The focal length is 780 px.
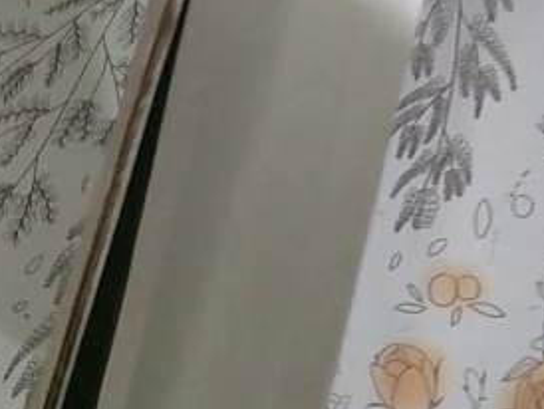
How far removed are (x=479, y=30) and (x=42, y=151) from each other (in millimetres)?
145

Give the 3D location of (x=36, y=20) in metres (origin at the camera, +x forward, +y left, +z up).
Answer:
(0.273, 0.085, 0.067)

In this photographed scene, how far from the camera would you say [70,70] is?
26.3 centimetres

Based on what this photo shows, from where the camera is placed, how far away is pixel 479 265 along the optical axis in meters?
0.212

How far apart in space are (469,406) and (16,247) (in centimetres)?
14.0

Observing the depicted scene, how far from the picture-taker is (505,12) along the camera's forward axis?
0.239 m

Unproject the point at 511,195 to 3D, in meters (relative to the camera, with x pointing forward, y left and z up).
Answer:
(0.218, -0.066, 0.003)

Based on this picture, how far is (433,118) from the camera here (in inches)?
9.07

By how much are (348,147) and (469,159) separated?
5.92 inches

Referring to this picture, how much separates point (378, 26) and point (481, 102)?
156mm

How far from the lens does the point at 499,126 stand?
0.741ft

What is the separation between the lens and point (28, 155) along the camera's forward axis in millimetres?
253

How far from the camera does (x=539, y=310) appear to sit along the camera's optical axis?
0.674ft

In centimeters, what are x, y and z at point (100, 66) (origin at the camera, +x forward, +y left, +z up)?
(26.1, 5.9, 4.7)

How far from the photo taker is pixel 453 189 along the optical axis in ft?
0.726

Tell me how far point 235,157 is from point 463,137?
16.1 centimetres

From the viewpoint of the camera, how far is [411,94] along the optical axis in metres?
0.235

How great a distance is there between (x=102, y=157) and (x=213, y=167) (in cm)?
17.8
